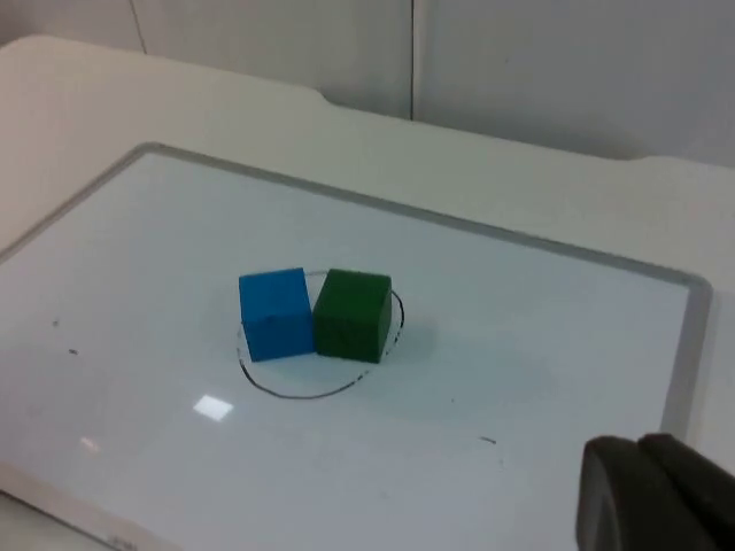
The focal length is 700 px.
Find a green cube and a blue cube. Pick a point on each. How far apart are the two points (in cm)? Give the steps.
Green cube: pixel (353, 303), depth ≈ 50.1 cm
Blue cube: pixel (273, 297), depth ≈ 50.9 cm
Difference across the image ≈ 5.8 cm
Depth difference = 50.9 - 50.1 = 0.8 cm
Distance = √(difference across the image² + depth difference²) = √(5.8² + 0.8²) = 5.9 cm
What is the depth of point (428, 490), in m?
0.445
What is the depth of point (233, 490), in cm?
45.0
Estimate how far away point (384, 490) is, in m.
0.446
